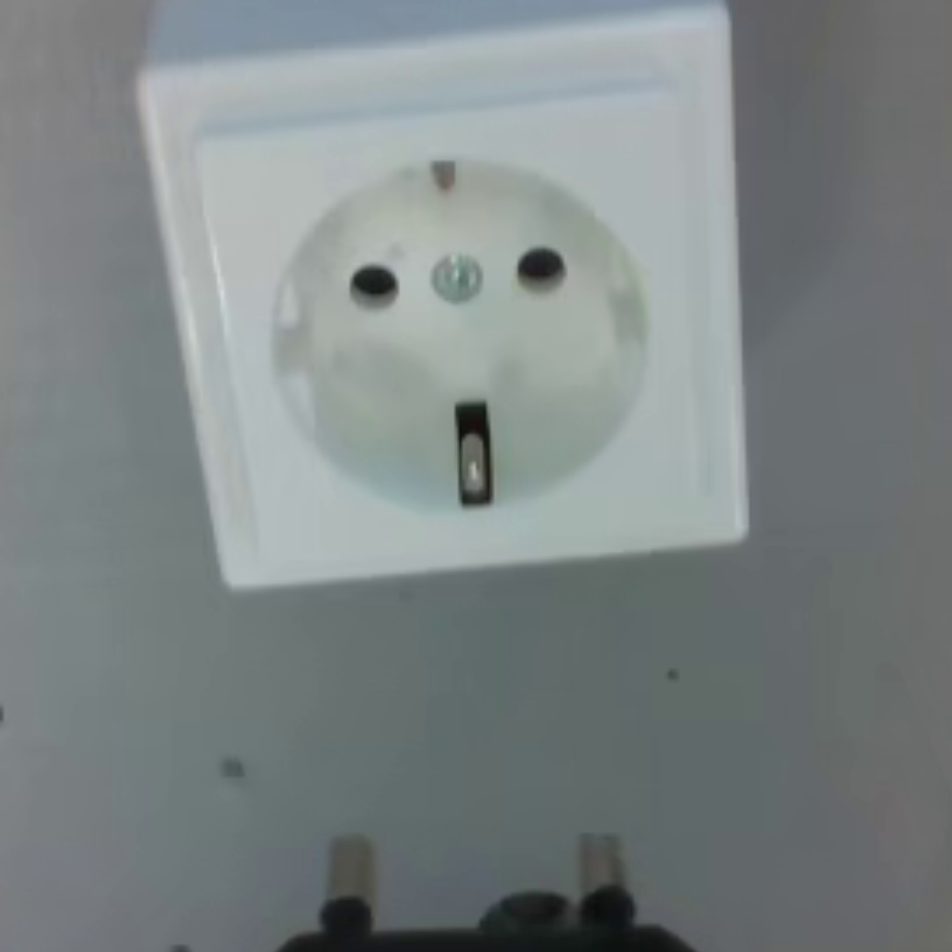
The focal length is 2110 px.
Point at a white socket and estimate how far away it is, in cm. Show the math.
Location: (439, 141)
Opposite edges: (174, 271), (732, 218)
Apparent span = √((732 - 174)² + (271 - 218)²) = 561 px
Physical span ≈ 5.9 cm
Distance = focal length · physical span / apparent span = 2110 · 5.9 / 561 = 22.2 cm
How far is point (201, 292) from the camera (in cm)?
22.3
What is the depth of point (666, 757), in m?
0.312
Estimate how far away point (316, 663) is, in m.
0.305
